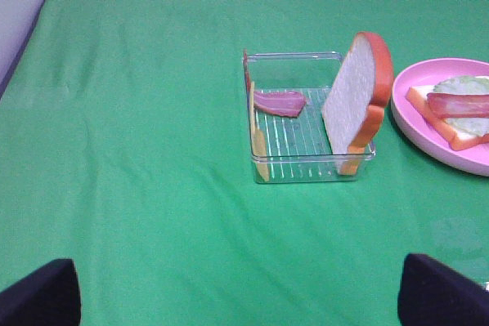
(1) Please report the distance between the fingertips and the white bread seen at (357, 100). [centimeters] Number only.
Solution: 34.3
